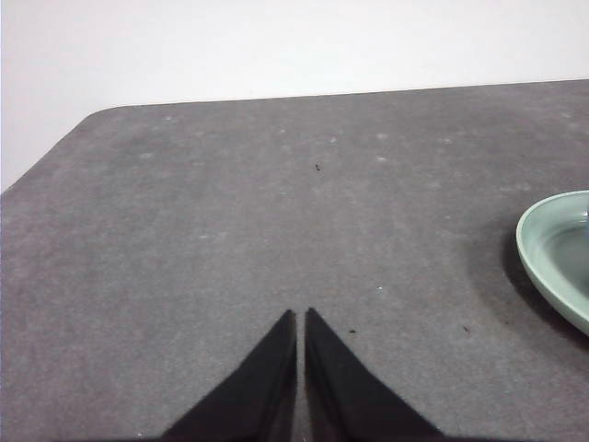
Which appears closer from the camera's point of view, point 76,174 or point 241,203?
point 241,203

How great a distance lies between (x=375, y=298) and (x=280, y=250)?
91 millimetres

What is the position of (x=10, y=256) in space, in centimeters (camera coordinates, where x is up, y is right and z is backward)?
(-2.9, -24.3, -35.1)

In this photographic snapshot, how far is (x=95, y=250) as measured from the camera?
0.355 metres

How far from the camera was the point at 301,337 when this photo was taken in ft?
0.876

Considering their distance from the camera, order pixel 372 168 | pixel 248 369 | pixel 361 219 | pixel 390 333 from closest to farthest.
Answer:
1. pixel 248 369
2. pixel 390 333
3. pixel 361 219
4. pixel 372 168

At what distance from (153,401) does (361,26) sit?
60.0 cm

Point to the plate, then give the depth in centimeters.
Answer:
[543,253], 32.2 centimeters

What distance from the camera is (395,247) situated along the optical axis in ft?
1.130

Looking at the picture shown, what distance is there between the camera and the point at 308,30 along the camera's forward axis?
0.642 meters

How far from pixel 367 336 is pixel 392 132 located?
13.99 inches

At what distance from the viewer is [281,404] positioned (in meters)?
0.090

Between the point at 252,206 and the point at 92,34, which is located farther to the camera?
the point at 92,34

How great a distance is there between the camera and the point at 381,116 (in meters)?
0.608

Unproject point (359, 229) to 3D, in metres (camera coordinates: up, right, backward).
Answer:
(-0.007, 0.051, -0.367)

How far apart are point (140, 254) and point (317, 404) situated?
286mm

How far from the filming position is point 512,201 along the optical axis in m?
0.397

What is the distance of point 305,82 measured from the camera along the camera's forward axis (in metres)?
0.685
